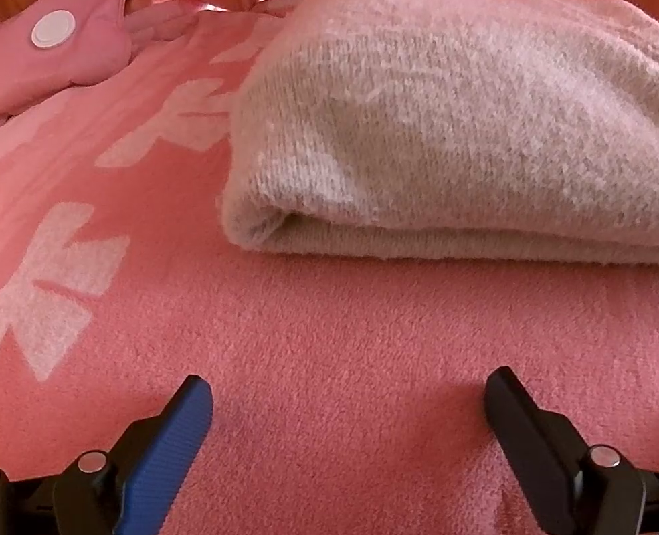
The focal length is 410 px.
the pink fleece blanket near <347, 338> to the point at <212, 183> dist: 10.9 cm
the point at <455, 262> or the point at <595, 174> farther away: the point at <455, 262>
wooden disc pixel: not in view
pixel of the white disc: <55, 31>
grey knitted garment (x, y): <489, 130>
